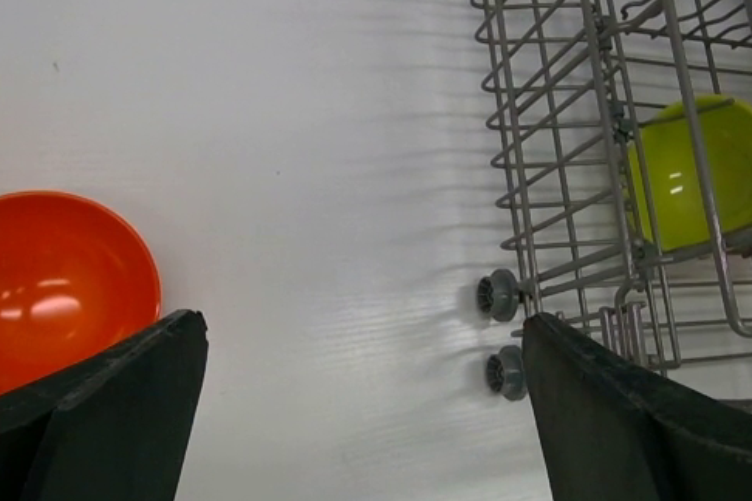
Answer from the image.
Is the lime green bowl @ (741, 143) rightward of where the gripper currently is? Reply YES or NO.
YES.
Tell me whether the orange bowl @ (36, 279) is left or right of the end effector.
Left.
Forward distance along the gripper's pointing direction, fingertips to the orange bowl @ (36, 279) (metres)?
Approx. 0.115 m.
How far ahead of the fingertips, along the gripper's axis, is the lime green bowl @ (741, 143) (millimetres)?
Approx. 223 mm.
